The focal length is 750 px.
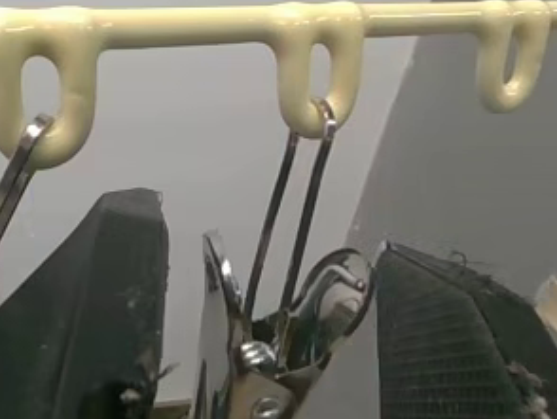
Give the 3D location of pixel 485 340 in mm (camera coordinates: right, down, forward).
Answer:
(21, 13, 79)

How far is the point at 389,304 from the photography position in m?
0.101

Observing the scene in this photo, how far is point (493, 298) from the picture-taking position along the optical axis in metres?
0.085

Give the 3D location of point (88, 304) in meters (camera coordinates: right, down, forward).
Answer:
(-0.018, 0.009, 0.071)

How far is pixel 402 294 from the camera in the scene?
9.7 cm

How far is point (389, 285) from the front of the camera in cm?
10.2

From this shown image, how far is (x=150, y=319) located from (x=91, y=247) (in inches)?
0.50

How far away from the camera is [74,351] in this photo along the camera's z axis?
65 millimetres

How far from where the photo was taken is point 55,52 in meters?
0.103

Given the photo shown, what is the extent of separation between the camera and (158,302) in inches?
2.97

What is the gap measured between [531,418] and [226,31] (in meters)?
0.075

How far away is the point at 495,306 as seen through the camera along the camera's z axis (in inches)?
3.30

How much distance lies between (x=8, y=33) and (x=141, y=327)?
49mm

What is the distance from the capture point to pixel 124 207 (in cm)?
9.1

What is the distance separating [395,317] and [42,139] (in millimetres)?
56

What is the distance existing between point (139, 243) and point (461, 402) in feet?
0.124

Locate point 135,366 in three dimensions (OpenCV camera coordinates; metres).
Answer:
(-0.013, 0.014, 0.066)
